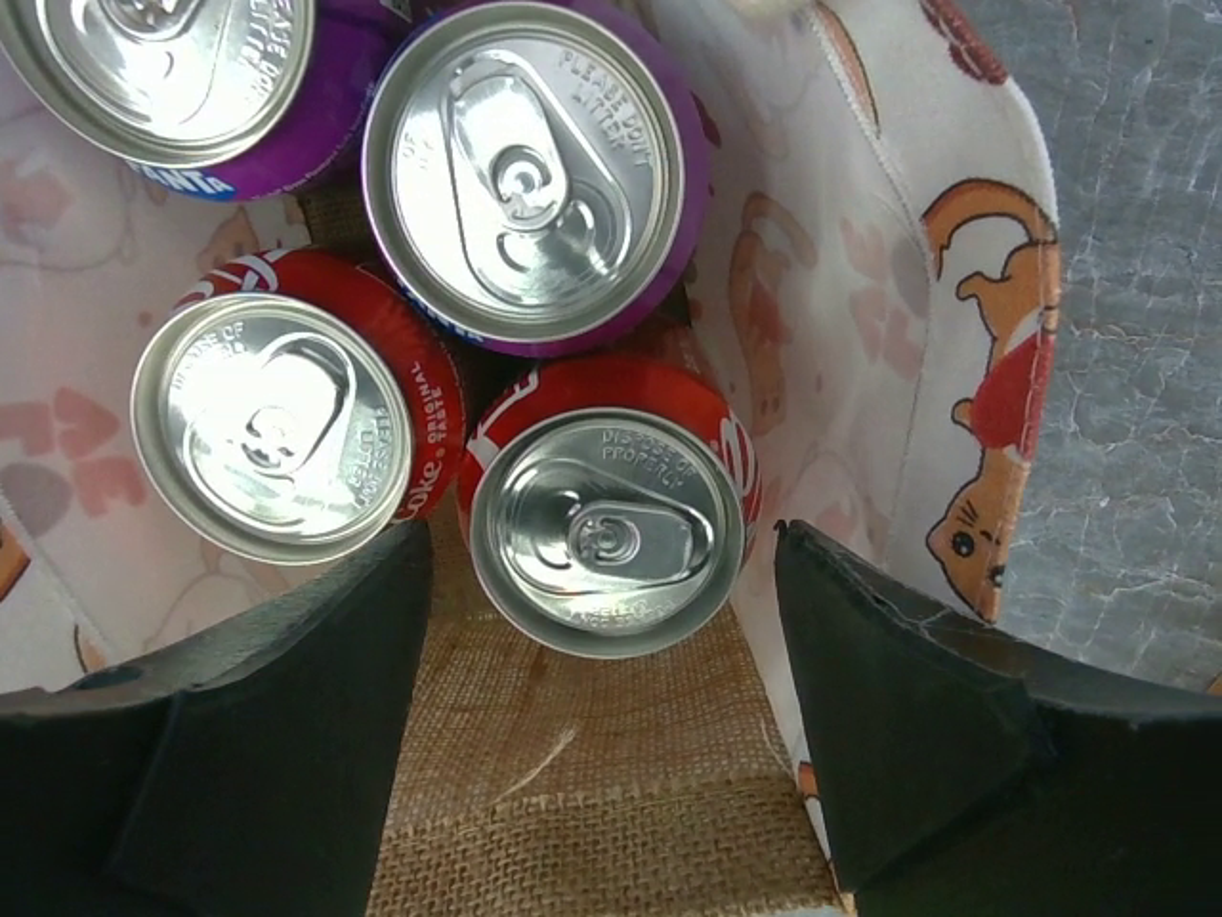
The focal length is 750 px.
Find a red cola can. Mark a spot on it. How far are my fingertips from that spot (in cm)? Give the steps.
Where the fingertips would meet: pixel (601, 545), depth ≈ 14.9 cm
Red cola can: pixel (608, 478), depth ≈ 14.3 cm
Forward = object depth - fingertip depth = 14.3 - 14.9 = -0.6 cm
Right of the fingertips ≈ 0.1 cm
Down from the fingertips ≈ -1.3 cm
Straight-line distance = √(forward² + right² + down²) = √((-0.6)² + 0.1² + (-1.3)²) = 1.4 cm
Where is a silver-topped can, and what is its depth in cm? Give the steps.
Position in the image: (537, 157)
Edges: (363, 178), (707, 178)
Size in pixels = 707 - 363 = 344 px
Actual size ≈ 6.0 cm
Distance = focal length · actual size / size in pixels = 750 · 6.0 / 344 = 13.1 cm
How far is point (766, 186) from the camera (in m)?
0.175
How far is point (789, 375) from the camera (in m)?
0.191
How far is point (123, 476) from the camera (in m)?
0.165
